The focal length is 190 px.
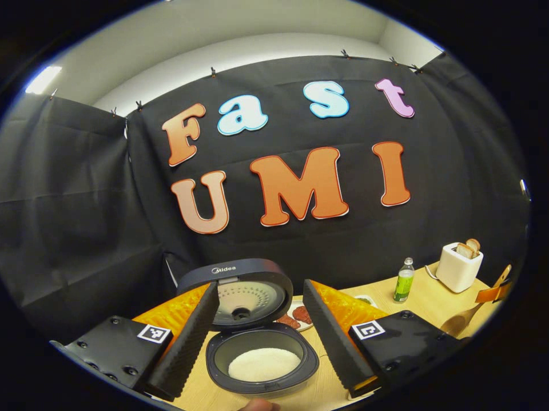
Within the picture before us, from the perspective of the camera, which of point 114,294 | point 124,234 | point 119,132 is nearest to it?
point 114,294

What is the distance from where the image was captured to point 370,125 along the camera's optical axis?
62.0 cm

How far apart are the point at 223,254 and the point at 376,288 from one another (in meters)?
0.744

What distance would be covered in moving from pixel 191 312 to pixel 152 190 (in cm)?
102.5

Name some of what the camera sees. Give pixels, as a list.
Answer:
- rice cooker [260, 366]
- wooden spoon [460, 322]

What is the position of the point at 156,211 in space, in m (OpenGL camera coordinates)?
(-0.662, -0.038, -0.881)

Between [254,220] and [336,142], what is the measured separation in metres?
0.500

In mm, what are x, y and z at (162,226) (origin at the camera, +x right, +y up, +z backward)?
(-639, -138, -903)

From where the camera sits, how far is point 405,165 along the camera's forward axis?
0.596 m

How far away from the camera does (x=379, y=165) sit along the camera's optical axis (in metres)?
0.633

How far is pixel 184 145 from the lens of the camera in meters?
0.806

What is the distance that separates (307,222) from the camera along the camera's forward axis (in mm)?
725

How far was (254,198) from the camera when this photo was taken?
75.8 centimetres

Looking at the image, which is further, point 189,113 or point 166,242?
point 166,242

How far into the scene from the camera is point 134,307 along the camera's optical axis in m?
0.534

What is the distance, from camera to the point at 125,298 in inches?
19.89

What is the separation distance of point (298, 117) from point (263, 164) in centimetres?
27.9

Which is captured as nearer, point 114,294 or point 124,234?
point 114,294
